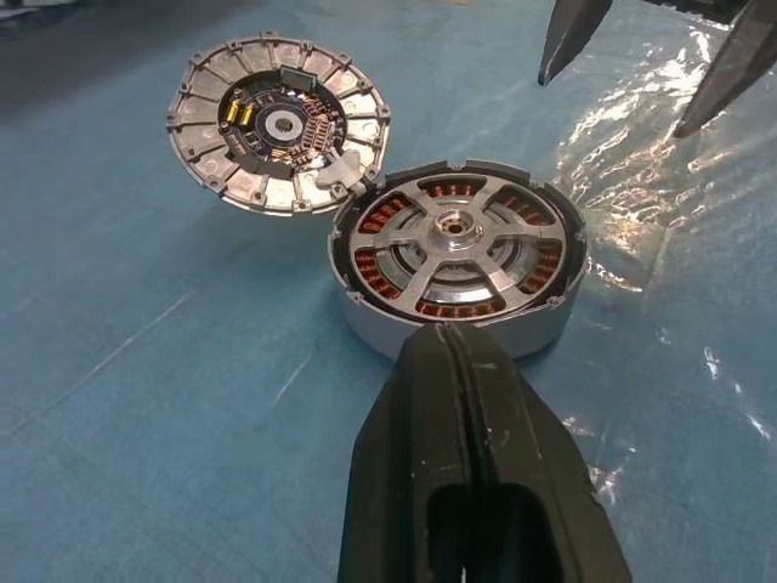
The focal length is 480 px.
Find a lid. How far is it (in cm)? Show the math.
Location: (279, 124)
Edge pixels: (173, 100), (383, 151)
Size in pixels = √((383 - 173)² + (151 - 100)²) = 216 px
Actual size ≈ 9.1 cm
Distance from the camera = focal length · actual size / size in pixels = 480 · 9.1 / 216 = 20.2 cm
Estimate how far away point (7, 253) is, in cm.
24.8
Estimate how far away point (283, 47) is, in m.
0.218
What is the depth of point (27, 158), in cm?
31.6
